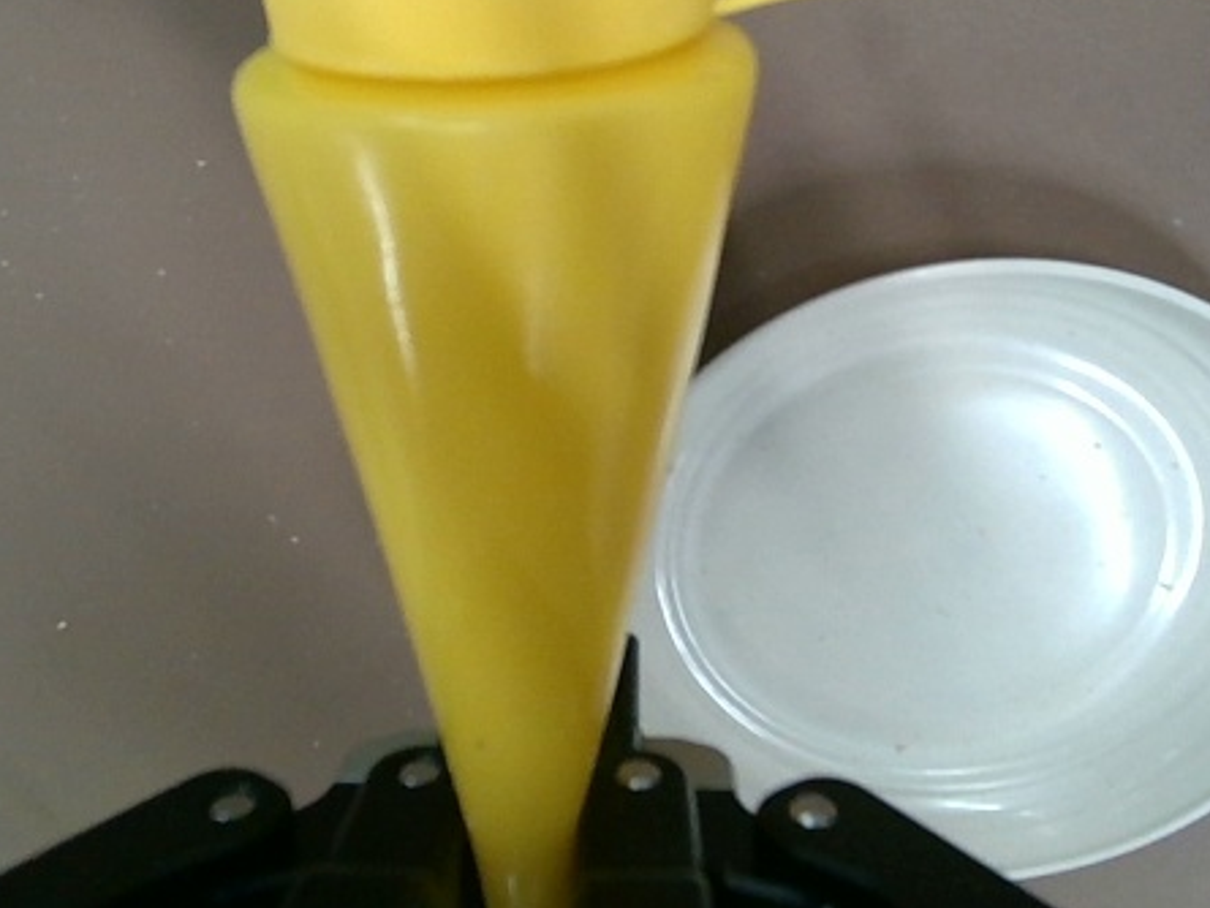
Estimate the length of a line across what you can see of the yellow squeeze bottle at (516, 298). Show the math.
Physical size ≈ 4.1 cm
Endpoints: (322, 359), (719, 236)
Size in pixels = √((719 − 322)² + (359 − 236)²) = 416 px
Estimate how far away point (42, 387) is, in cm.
29.9
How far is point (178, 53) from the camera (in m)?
0.259
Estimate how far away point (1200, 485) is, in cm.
27.3
